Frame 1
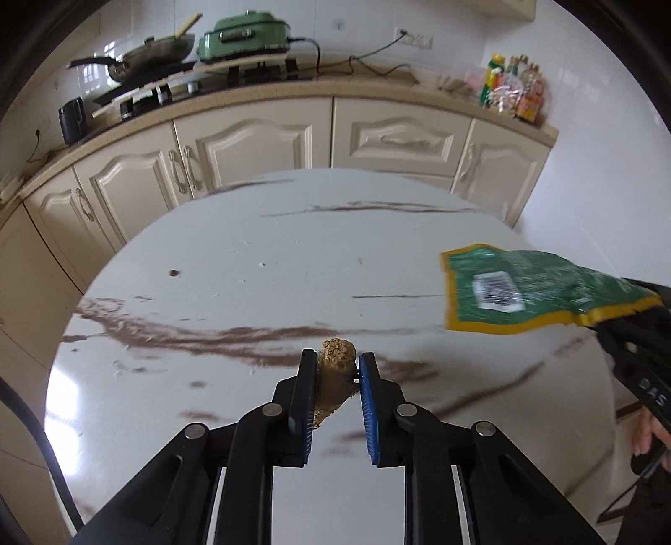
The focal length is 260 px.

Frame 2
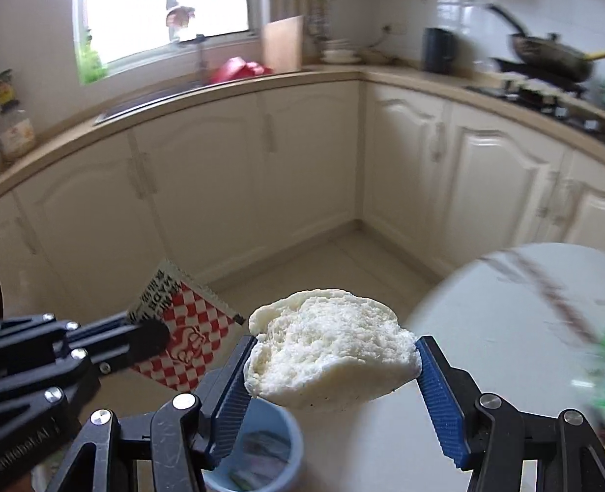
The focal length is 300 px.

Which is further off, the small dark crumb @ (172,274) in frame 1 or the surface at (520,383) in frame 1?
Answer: Ranking the small dark crumb @ (172,274) in frame 1 and the surface at (520,383) in frame 1 by depth, the farther comes out as the small dark crumb @ (172,274) in frame 1.
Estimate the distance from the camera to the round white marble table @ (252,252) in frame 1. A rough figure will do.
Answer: The estimated depth of the round white marble table @ (252,252) in frame 1 from the camera is 19 centimetres.
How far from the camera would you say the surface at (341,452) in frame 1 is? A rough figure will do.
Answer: The z-distance from the camera to the surface at (341,452) in frame 1 is 11 centimetres.
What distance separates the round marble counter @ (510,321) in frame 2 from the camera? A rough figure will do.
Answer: Relative to the camera, the round marble counter @ (510,321) in frame 2 sits at a depth of 19 centimetres.
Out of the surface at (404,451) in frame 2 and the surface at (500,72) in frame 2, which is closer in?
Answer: Of the surface at (500,72) in frame 2 and the surface at (404,451) in frame 2, the one nearer the lens is the surface at (404,451) in frame 2.
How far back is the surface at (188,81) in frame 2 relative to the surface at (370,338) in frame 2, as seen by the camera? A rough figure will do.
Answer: The depth of the surface at (188,81) in frame 2 exceeds that of the surface at (370,338) in frame 2 by 100 centimetres.
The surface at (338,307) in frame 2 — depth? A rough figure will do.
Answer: From where the picture was taken, the surface at (338,307) in frame 2 is about 11 centimetres away.
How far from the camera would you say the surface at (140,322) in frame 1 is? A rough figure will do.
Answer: The z-distance from the camera to the surface at (140,322) in frame 1 is 14 centimetres.
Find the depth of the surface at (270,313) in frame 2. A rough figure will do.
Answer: The surface at (270,313) in frame 2 appears at a camera distance of 11 centimetres.
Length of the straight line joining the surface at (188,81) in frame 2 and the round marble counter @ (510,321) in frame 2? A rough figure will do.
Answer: The round marble counter @ (510,321) in frame 2 lies at a distance from the surface at (188,81) in frame 2 of about 134 centimetres.
